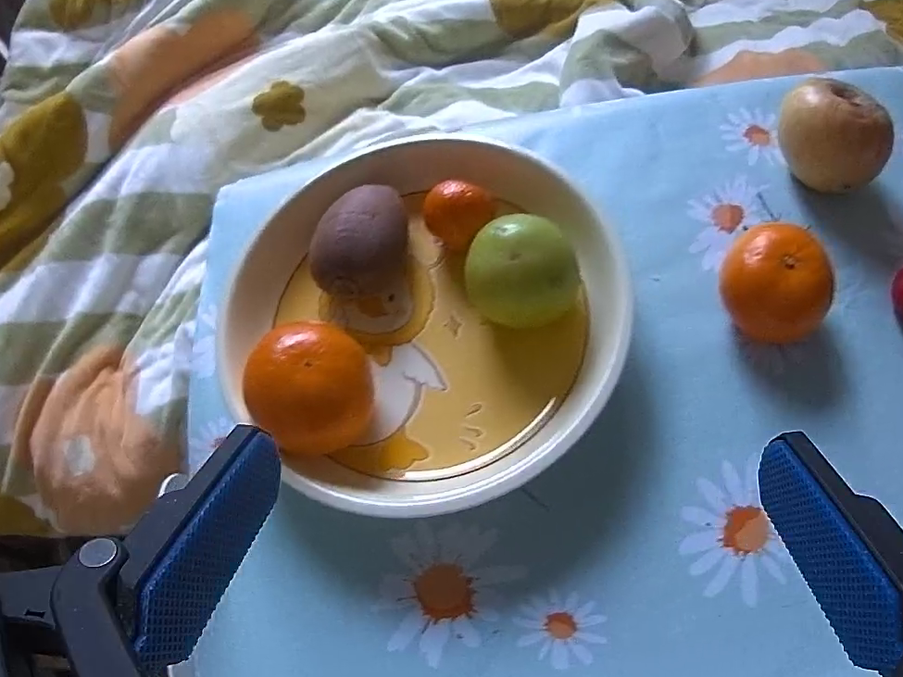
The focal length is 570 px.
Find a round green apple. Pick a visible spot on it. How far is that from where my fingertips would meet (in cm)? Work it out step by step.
Where the fingertips would meet: pixel (521, 419), depth ≈ 13.1 cm
Round green apple: pixel (523, 277), depth ≈ 24.0 cm
Ahead = object depth - fingertip depth = 24.0 - 13.1 = 10.9 cm
Right of the fingertips ≈ 0.1 cm
Down from the fingertips ≈ -3.2 cm
Straight-line distance = √(ahead² + right² + down²) = √(10.9² + 0.1² + (-3.2)²) = 11.4 cm
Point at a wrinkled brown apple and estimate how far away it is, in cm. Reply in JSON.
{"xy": [837, 135], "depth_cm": 27.1}
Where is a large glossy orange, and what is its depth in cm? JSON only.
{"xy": [775, 282], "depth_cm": 23.8}
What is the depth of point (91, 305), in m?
0.514
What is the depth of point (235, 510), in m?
0.088
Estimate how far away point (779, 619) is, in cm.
19.4
